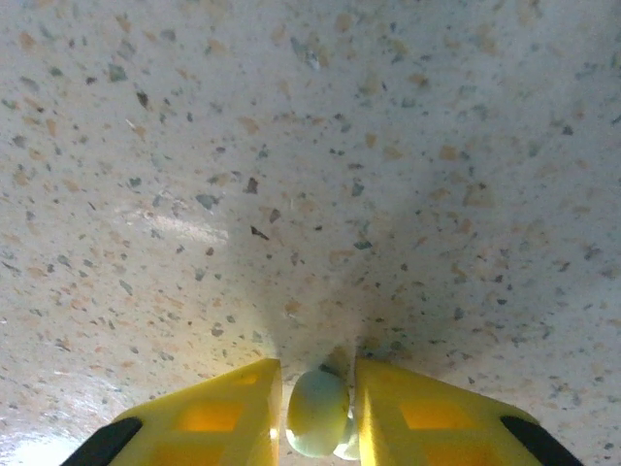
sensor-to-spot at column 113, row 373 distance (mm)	104
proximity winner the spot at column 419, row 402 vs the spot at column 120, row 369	spot at column 419, row 402
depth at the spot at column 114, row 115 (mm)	68
